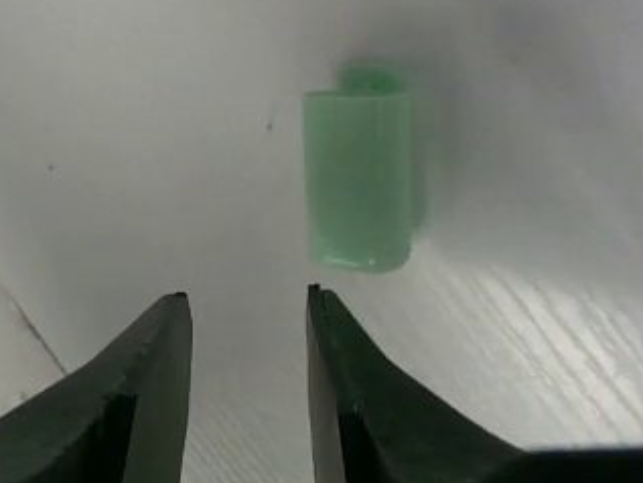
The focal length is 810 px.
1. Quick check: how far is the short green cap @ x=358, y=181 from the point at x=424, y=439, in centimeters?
9.5
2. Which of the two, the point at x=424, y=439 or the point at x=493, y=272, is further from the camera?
point at x=493, y=272
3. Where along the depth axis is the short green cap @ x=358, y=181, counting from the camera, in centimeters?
17.1
